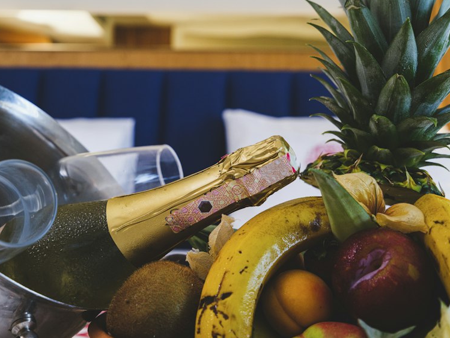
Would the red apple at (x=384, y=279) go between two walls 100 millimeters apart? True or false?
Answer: True
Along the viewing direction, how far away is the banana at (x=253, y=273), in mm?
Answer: 499 millimeters
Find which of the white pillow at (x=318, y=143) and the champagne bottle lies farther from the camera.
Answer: The white pillow
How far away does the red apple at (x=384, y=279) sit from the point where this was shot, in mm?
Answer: 456 millimeters
